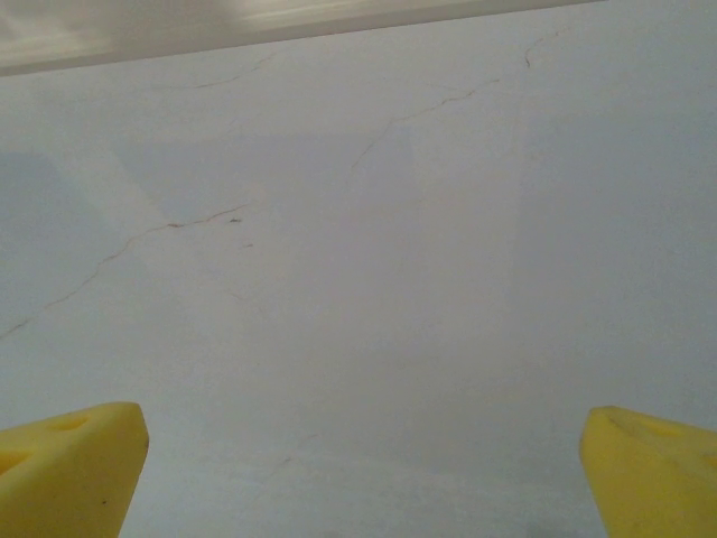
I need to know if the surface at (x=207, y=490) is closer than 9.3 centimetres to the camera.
No
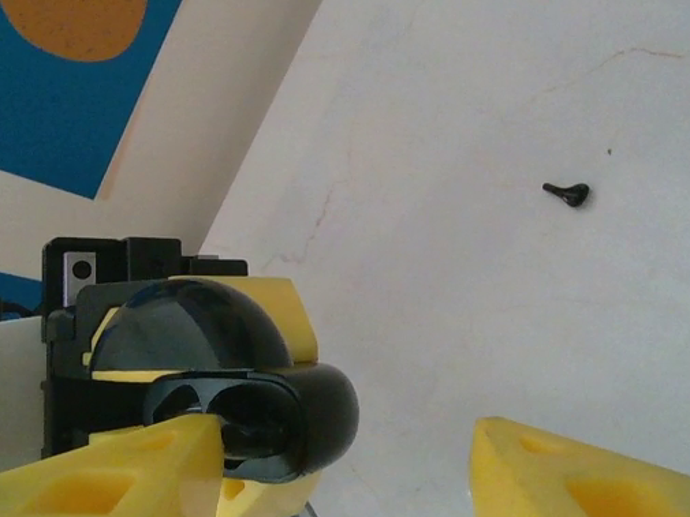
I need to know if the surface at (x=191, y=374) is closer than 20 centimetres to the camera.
Yes
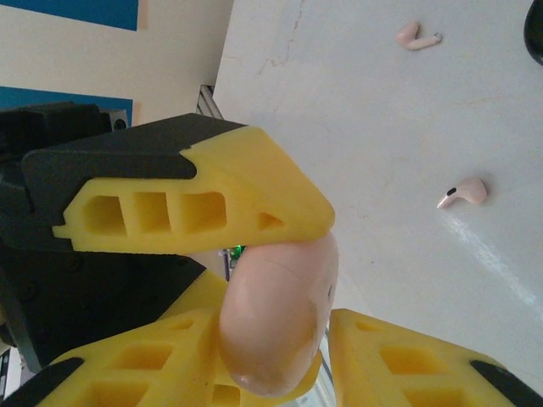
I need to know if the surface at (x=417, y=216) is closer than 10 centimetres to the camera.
No
